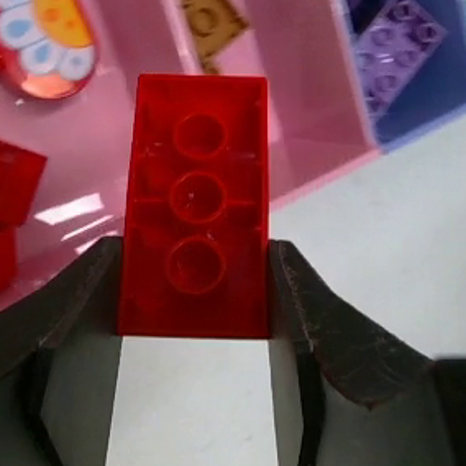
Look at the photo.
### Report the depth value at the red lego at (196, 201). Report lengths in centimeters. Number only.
14.5

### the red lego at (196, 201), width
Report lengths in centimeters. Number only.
3.1

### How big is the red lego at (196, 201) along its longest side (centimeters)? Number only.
6.2

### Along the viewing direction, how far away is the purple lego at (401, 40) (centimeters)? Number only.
32.0

